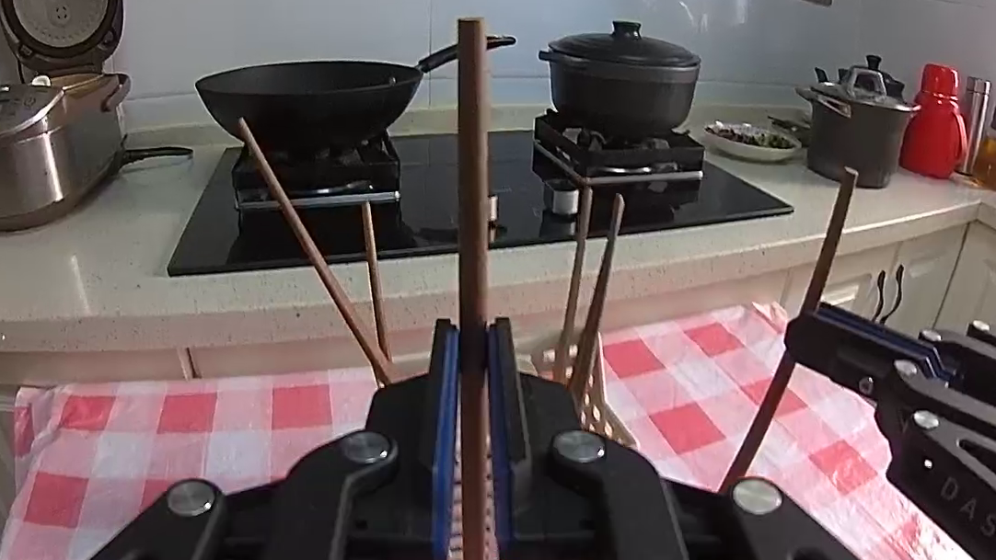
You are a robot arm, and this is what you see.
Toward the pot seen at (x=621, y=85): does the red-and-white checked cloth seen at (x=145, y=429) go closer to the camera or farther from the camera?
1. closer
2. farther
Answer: 2. farther
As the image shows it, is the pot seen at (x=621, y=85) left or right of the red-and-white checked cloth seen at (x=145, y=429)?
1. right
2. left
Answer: 1. right
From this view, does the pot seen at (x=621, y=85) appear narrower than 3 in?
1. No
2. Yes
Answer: 1. No
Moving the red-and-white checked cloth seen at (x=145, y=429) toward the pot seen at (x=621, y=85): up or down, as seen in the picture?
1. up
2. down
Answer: 1. up
